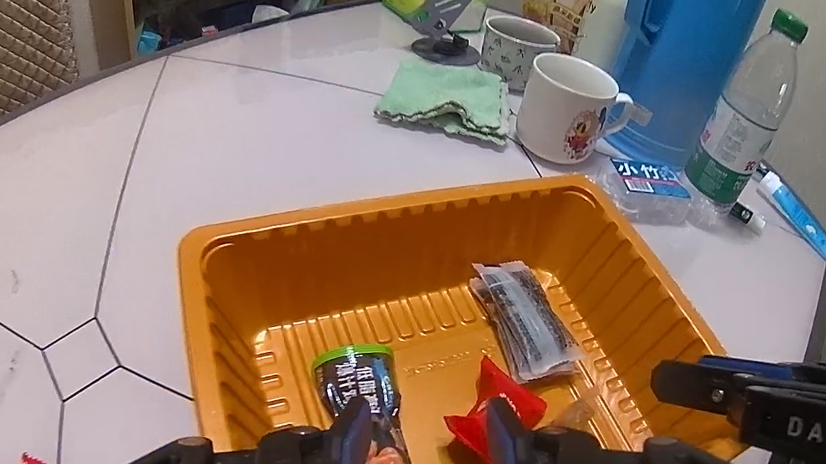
[request] For a two-finger grasp, how wide is the green cloth seen at x=453, y=98? (Unit: cm) Leave out the unit.
[reply] 12.0
[request] farther from camera: the green cloth seen at x=453, y=98 or the orange tray seen at x=275, y=292?
[reply] green cloth
